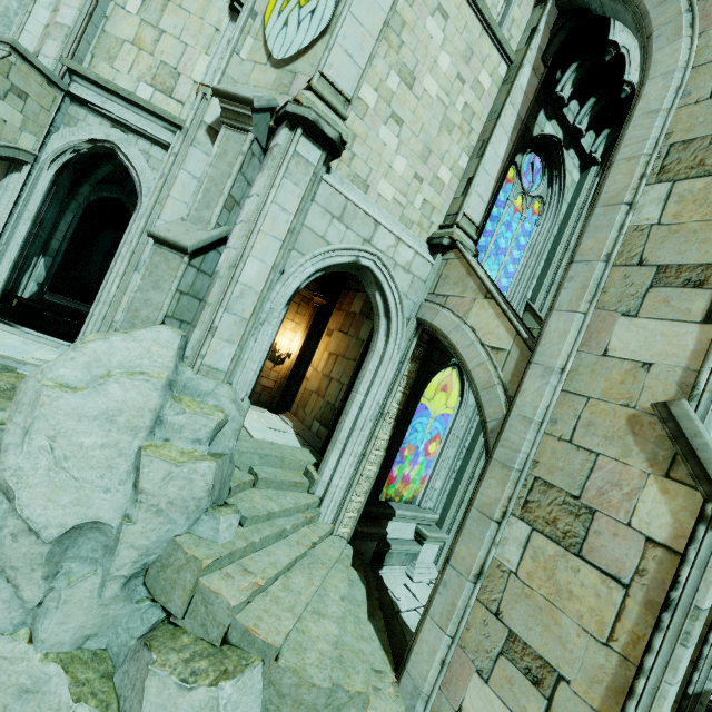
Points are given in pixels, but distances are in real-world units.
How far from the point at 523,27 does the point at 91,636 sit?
15.0m

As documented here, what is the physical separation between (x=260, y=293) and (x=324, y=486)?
4714mm

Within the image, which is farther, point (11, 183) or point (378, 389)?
point (11, 183)

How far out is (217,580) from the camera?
5.04m

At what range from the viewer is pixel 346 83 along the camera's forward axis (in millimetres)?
6246

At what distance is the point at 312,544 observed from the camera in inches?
282

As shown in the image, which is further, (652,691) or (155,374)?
(155,374)

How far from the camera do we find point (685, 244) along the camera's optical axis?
15.6 feet

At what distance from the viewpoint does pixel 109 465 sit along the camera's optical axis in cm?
473

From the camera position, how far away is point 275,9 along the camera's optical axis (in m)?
6.39

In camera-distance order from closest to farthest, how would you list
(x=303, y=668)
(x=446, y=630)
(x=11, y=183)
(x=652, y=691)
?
(x=652, y=691) < (x=303, y=668) < (x=446, y=630) < (x=11, y=183)

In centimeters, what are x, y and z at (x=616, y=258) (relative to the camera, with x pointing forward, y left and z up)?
(536, -393, 147)

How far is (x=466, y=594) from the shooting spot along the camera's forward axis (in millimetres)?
5312

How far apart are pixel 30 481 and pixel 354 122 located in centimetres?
771

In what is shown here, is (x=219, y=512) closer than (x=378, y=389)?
Yes

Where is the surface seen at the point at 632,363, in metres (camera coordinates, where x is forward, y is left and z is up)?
(4.75, -3.69, -0.10)

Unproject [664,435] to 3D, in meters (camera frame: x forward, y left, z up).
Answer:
(4.26, -3.69, -0.95)

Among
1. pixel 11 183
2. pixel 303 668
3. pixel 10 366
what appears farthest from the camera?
pixel 11 183

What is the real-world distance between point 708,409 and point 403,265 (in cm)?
551

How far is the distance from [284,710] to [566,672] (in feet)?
11.5

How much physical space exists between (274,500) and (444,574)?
344 cm

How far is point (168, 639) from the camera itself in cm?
471

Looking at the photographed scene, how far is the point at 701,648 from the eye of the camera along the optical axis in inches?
243
